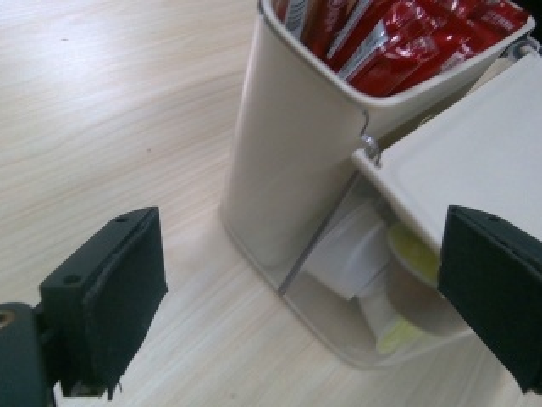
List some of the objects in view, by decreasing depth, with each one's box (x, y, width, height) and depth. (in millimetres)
- white plastic cup: [303, 202, 87, 98]; 168 mm
- red snack packet: [325, 0, 71, 71]; 151 mm
- beige plastic container: [222, 0, 312, 366]; 138 mm
- red snack packet: [391, 17, 98, 76]; 131 mm
- red snack packet: [339, 15, 100, 82]; 124 mm

